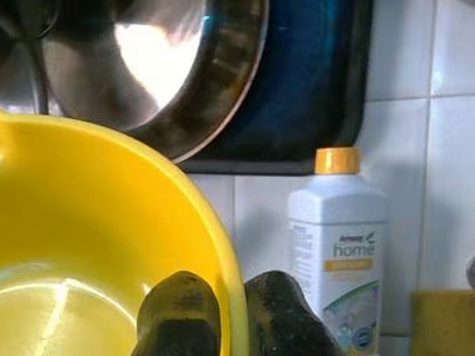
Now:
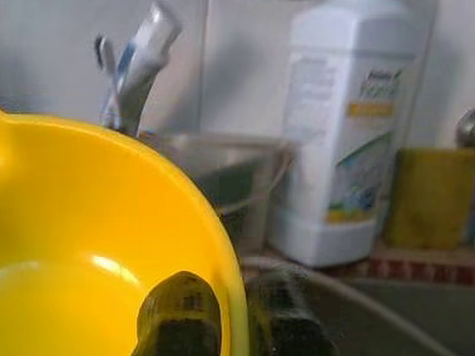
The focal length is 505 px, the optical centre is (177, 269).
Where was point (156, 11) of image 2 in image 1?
hidden
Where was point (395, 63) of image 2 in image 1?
[366, 227]
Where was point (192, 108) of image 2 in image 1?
hidden
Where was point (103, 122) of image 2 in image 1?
hidden
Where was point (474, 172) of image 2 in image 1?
out of view
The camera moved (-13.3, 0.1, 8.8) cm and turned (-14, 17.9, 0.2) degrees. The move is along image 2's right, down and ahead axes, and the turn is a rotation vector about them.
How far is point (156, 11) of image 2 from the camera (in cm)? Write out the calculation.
Match in image 1: hidden, so can't triangulate
Estimated depth ≈ 35.6 cm
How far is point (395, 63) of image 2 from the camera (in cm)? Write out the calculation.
Match in image 1: (366, 227)
Lens distortion: small
Without the rotation = (366, 227) rotated by (14, -17.9, -0.2) degrees = (204, 103)
Parallax in x = 204 - 395 = -191 px
Pixels from centre = 204 - 177 = 27 px
Depth = (focal length * move right - pixels from centre * move ahead) / parallax = (505 * (-13.3) - 27 * 8.8) / (-191) = (-6716.5 - 237.6) / (-191) = -6954.1 / (-191) = 36.4 cm
